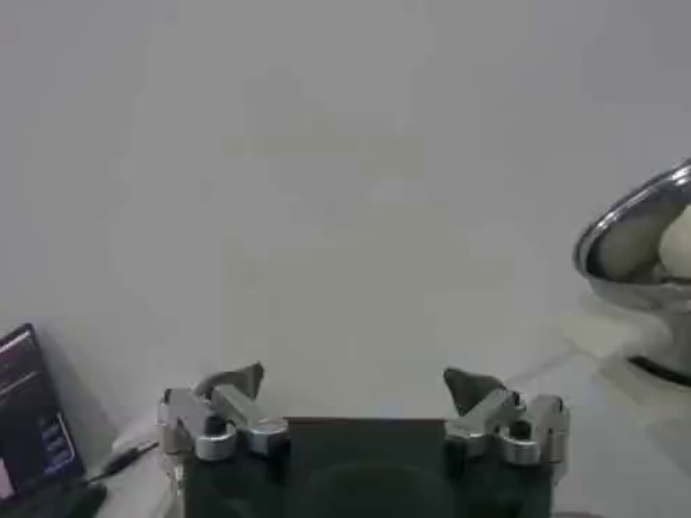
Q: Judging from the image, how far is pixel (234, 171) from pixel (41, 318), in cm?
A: Approx. 40.7 cm.
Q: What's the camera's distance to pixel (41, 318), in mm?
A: Approx. 733 mm.
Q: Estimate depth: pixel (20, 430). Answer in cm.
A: Approx. 71.6 cm.
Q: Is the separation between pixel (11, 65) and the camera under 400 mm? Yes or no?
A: No.
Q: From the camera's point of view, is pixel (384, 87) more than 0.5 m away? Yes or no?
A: Yes.
